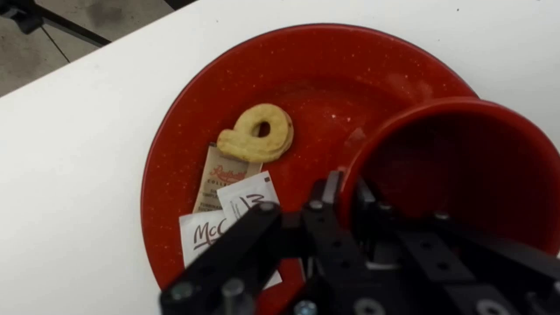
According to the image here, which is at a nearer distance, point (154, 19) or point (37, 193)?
point (37, 193)

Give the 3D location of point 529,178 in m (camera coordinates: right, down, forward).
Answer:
(0.123, 0.010, 0.158)

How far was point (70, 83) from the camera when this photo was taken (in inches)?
10.48

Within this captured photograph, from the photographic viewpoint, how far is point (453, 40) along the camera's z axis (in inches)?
9.30

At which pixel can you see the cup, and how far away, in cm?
(472, 162), 19.9 cm

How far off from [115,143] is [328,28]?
0.630ft

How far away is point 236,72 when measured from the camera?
0.761ft

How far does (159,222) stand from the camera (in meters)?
0.250

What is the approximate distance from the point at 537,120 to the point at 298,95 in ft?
0.578

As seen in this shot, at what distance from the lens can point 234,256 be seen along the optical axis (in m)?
0.096

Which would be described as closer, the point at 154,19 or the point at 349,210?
the point at 349,210

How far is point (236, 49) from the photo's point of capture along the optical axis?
22.7 centimetres

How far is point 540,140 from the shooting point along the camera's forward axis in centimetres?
14.2

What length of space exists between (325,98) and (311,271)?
156 millimetres

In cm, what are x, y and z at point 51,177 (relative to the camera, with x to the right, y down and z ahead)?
(-19.6, 1.7, 27.5)

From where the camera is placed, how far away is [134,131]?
265 millimetres

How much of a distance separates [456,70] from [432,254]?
19.2 centimetres

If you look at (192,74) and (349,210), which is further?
(192,74)

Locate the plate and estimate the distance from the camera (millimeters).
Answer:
[315,57], 225 millimeters
